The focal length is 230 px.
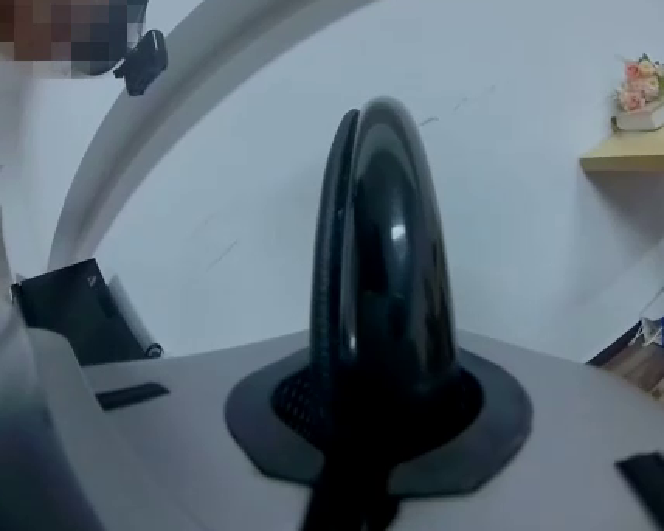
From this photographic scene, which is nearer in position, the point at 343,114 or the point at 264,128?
the point at 343,114

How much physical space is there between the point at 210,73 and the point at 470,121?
74.0cm

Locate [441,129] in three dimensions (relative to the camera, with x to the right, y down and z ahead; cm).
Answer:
(23.7, -29.9, 42.0)

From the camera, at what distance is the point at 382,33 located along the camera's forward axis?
1.222 ft

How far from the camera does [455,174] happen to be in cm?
44.6

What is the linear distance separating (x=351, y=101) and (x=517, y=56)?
1.433 ft

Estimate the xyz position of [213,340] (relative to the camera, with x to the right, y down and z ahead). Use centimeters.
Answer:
(-42.9, 27.9, 84.9)

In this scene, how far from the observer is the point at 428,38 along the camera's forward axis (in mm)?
345

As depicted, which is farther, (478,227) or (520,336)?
(520,336)

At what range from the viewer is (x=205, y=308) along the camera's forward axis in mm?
801

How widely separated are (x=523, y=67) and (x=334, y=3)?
51.9 cm

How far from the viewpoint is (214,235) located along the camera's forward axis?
68.7 cm

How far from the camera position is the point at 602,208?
1.142 ft

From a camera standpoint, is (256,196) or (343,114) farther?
(256,196)

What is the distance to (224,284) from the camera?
0.737 metres

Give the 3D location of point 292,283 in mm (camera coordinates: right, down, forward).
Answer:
(-108, 49, 661)

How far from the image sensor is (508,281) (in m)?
0.495

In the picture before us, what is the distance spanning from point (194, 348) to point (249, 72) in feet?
3.184

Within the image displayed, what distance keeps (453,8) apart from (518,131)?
360 mm

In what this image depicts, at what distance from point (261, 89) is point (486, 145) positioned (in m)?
0.588

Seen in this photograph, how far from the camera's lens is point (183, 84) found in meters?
0.556
